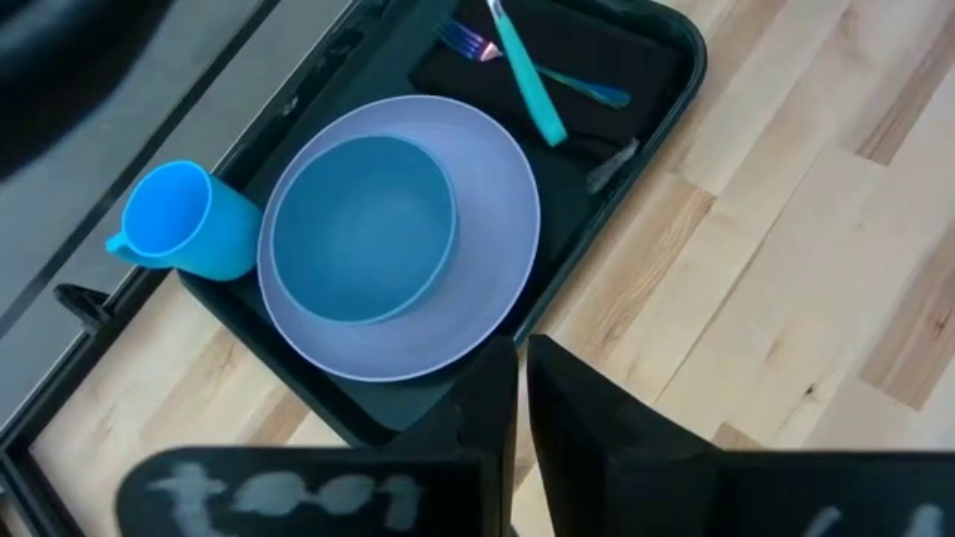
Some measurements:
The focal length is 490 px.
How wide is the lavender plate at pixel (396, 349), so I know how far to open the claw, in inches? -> It measures about 9.8 inches.
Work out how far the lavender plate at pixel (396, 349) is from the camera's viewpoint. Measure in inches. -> The lavender plate at pixel (396, 349) sits about 15.6 inches away.
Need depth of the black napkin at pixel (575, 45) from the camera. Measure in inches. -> Roughly 17.4 inches.
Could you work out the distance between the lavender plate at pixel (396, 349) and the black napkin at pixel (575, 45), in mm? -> roughly 317 millimetres
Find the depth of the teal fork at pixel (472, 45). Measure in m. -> About 0.470 metres from the camera.
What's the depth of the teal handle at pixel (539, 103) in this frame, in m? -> Approximately 0.420 metres.
